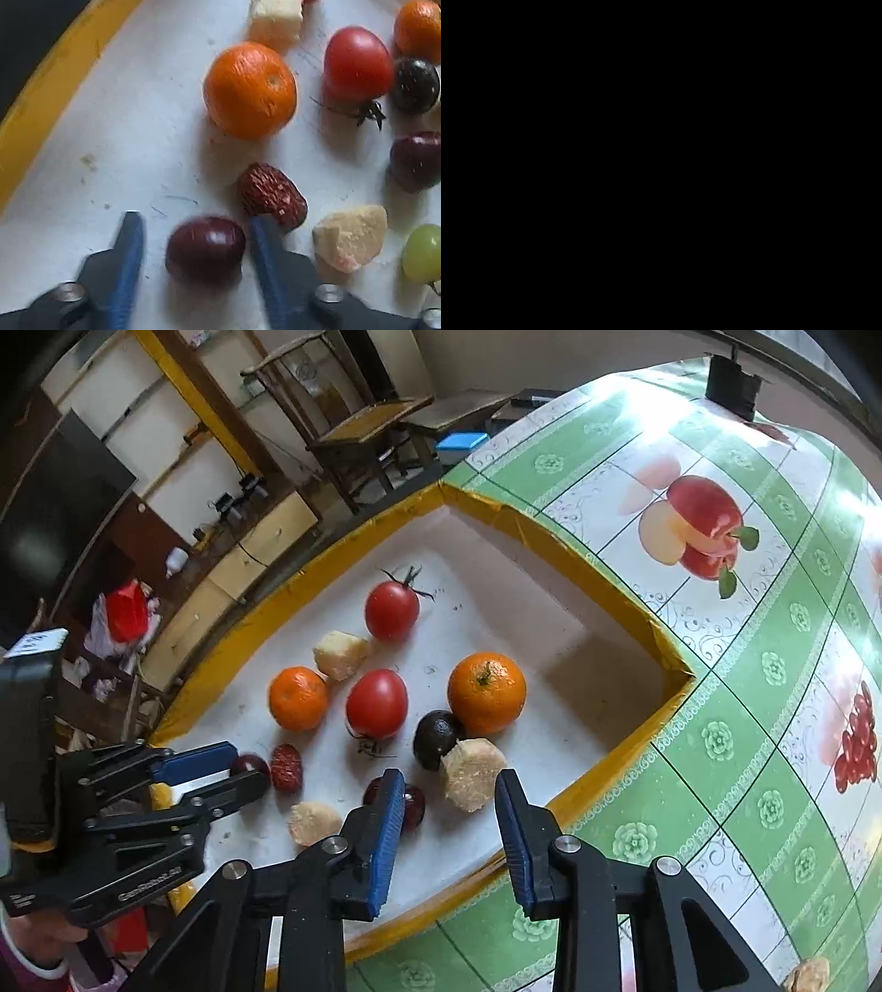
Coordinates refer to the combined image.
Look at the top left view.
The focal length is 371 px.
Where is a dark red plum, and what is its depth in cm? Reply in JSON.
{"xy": [205, 250], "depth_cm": 11.7}
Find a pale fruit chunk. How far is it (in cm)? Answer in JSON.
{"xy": [349, 236], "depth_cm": 12.7}
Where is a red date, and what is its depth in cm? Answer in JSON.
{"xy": [271, 197], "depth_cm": 12.9}
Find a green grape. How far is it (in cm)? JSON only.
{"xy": [427, 253], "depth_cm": 12.7}
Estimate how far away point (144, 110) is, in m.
0.149
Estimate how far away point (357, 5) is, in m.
0.175
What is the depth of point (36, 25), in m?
0.164
